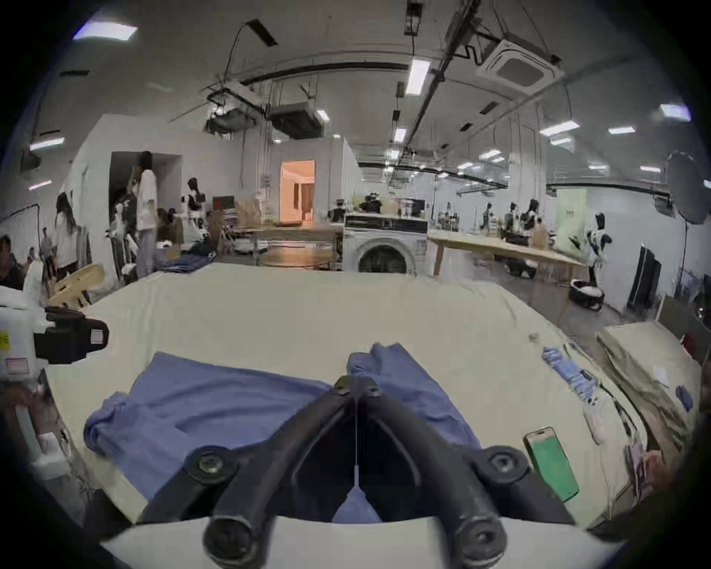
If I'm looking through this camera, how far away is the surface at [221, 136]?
4.253 m
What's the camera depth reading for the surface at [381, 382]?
0.349 m
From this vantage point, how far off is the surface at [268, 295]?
0.730 m
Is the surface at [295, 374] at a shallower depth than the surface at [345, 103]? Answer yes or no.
yes
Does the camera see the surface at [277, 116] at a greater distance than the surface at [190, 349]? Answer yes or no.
yes
